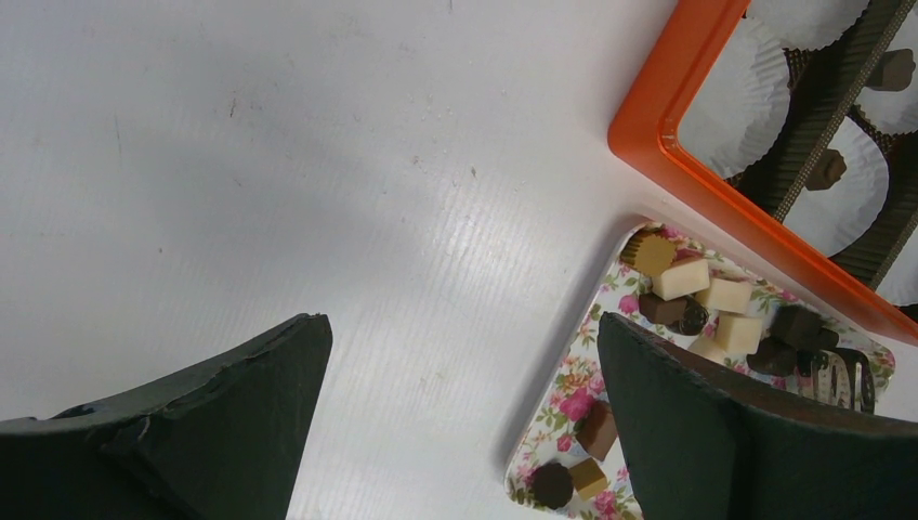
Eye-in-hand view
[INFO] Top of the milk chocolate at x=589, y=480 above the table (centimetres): 2.1
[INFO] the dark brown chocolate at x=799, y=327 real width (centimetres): 3.3
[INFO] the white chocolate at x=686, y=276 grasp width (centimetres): 2.4
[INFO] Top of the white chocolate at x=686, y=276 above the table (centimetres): 1.9
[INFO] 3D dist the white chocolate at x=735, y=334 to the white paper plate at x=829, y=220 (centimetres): 11.0
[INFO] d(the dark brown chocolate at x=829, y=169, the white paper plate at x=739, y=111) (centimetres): 8.4
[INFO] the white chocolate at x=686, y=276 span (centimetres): 4.2
